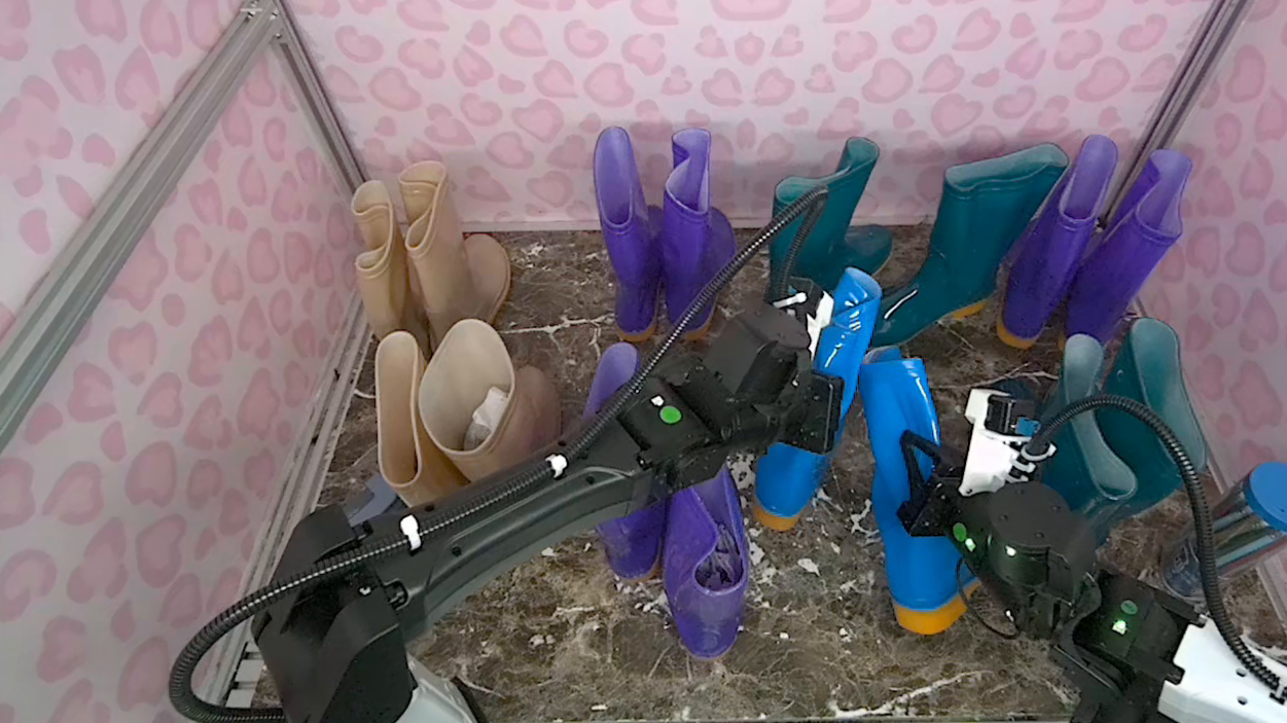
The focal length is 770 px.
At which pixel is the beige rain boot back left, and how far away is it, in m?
(371, 204), 0.901 m
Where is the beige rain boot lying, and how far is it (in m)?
(396, 350), 0.777 m
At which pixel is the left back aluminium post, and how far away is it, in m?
(326, 172), 1.134 m
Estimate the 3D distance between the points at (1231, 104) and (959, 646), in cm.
77.1
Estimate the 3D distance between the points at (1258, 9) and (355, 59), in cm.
116.2
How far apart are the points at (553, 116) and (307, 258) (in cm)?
40.1
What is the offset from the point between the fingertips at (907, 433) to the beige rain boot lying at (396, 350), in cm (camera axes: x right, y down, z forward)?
-51.3, -8.2, 1.4
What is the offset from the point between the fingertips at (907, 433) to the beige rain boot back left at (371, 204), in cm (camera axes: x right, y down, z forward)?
-59.2, -24.3, 13.8
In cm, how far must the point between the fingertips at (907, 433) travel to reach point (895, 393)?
4.6
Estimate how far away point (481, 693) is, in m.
0.807
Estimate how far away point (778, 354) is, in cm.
57.2
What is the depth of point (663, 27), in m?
1.017
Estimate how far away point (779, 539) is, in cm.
90.6
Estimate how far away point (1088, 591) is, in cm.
56.9
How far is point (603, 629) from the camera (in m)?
0.846
